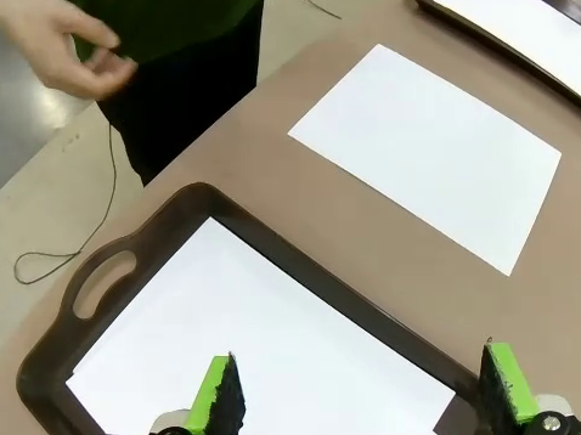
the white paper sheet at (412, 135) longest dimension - 29.6 cm.
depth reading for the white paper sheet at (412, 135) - 51.8 cm.
